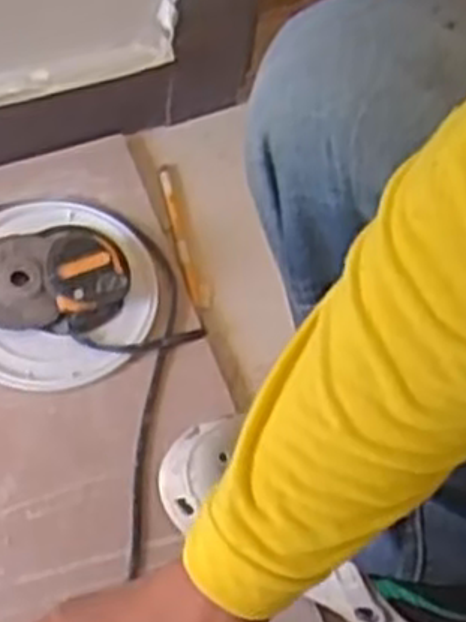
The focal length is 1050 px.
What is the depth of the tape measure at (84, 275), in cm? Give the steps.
Edge pixels: (83, 229), (83, 335)
Real size ≈ 8.3 cm
Apparent size = 335 − 229 = 106 px
Distance = focal length × real size ÷ apparent size = 1050 × 8.3 ÷ 106 = 82.2 cm
